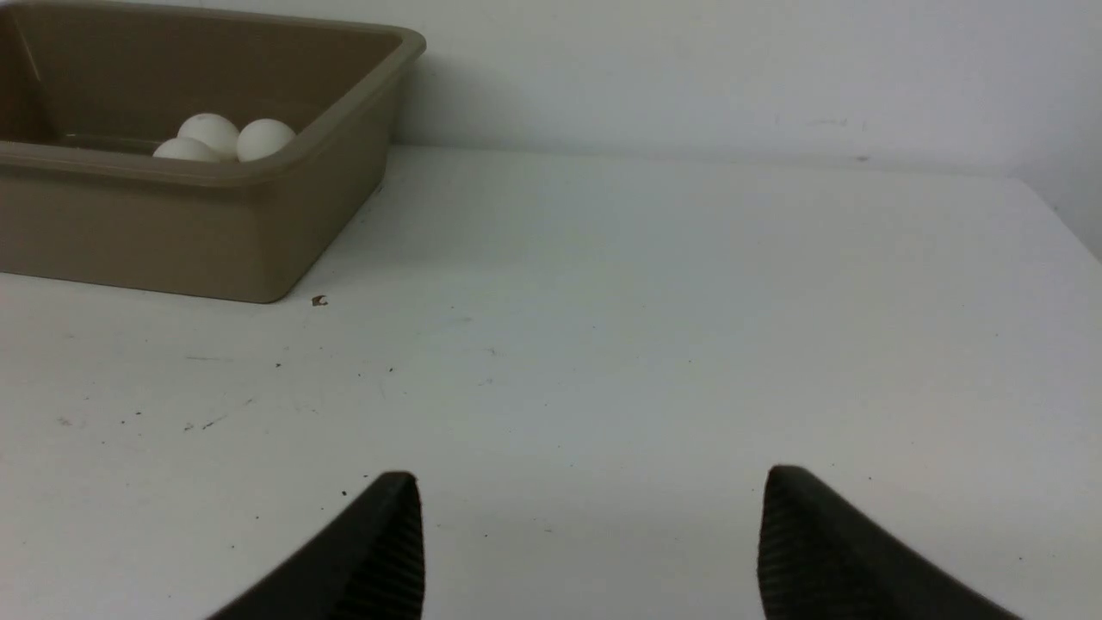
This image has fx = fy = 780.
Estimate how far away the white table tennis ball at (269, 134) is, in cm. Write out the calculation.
Physical span ≈ 3.5 cm
Edges: (237, 146), (290, 128)
Apparent span = √((290 − 237)² + (146 − 128)²) = 56 px
Distance = focal length × physical span ÷ apparent span = 780 × 3.5 ÷ 56 = 48.8 cm
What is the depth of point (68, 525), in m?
0.297
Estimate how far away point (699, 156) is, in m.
0.589
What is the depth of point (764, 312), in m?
0.424
